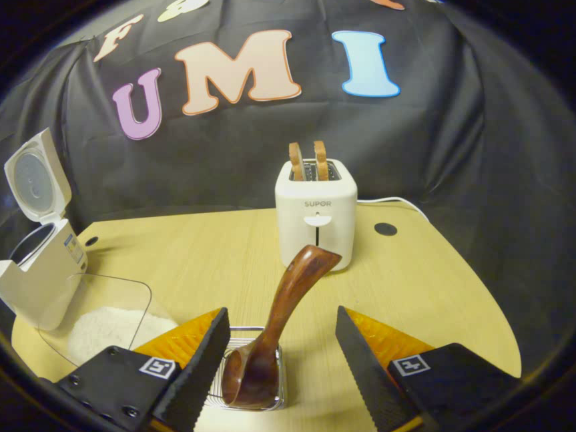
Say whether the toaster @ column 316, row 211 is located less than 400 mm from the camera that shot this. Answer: Yes
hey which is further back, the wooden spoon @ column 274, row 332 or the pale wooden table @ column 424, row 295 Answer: pale wooden table
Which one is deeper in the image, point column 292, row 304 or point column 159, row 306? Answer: point column 159, row 306
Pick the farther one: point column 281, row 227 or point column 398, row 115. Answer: point column 398, row 115
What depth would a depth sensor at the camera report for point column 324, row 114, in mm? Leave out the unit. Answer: 536
